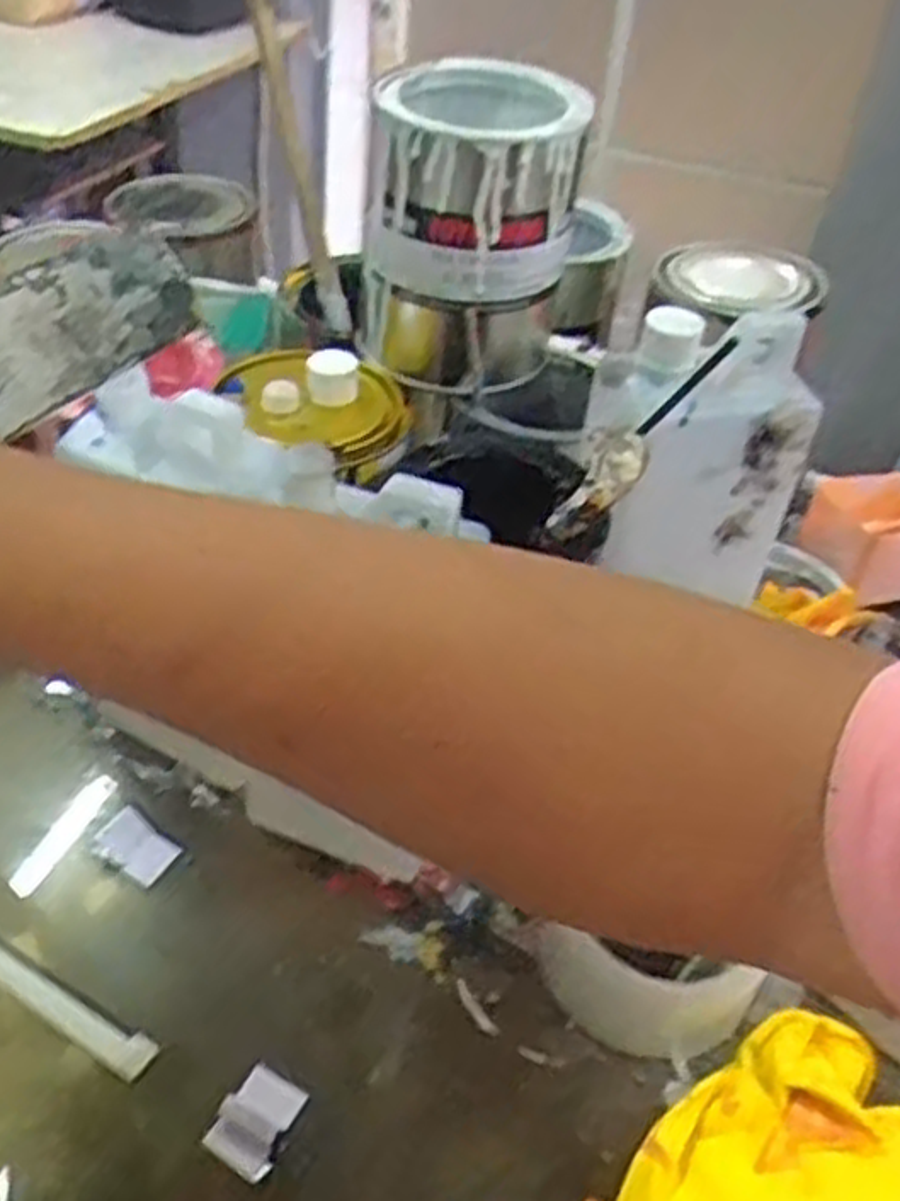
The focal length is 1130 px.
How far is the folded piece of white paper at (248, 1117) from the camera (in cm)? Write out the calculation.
Edge pixels: (279, 1075), (229, 1169)
Physical size ≈ 4.5 cm
Size in the image = √((279 - 229)² + (1169 - 1075)²) = 106 px
Depth = focal length · physical size / size in the image = 1130 · 4.5 / 106 = 48.0 cm
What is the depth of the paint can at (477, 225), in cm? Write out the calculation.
Edge pixels: (483, 58), (463, 395)
Physical size ≈ 17.8 cm
Size in the image = √((483 - 463)² + (395 - 58)²) = 338 px
Depth = focal length · physical size / size in the image = 1130 · 17.8 / 338 = 59.5 cm
